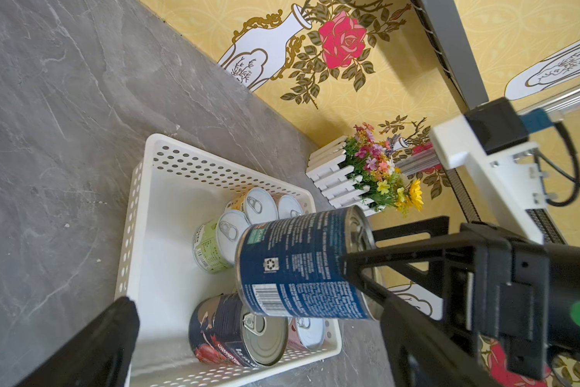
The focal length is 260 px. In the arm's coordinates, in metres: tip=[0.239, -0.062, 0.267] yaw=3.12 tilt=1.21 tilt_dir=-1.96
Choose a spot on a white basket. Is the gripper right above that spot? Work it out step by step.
White basket: pixel (136, 222)
Where the gripper would land: (69, 338)
Offset right in the picture ≈ 0.010 m
Offset up in the picture ≈ 0.092 m
Picture right, in the arm's axes = (cos(yaw), sin(yaw)) = (cos(3.12), sin(3.12)) = (-1.000, 0.022)
Picture up, in the arm's axes = (-sin(yaw), cos(yaw)) = (-0.022, -1.000)
Move = offset right · picture right + offset up · picture up = 0.010 · (-1.000, 0.022) + 0.092 · (-0.022, -1.000) = (-0.012, -0.092) m
Target = tip + move = (0.239, -0.062) + (-0.012, -0.092) = (0.227, -0.154) m
Length of the move = √((-0.012)² + (-0.092)²) = 0.093 m
Lined up (within 0.02 m)? 0.093 ≥ 0.02, so no
